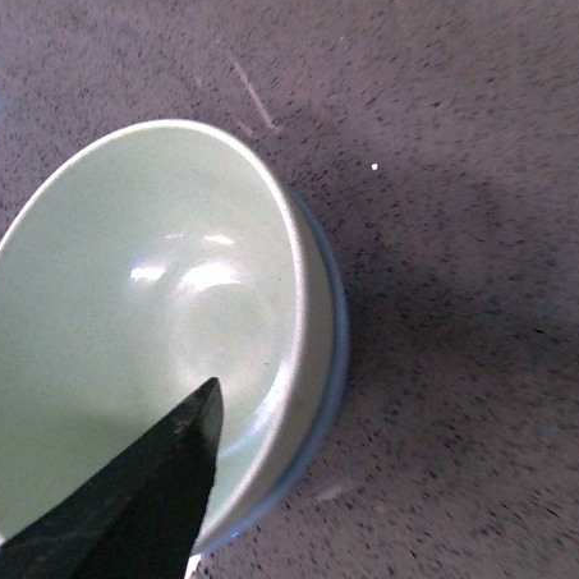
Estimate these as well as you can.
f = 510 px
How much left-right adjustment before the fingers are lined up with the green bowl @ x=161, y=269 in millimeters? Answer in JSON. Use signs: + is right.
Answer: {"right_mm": -90}
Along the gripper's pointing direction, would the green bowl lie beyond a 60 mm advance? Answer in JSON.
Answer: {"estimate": true}
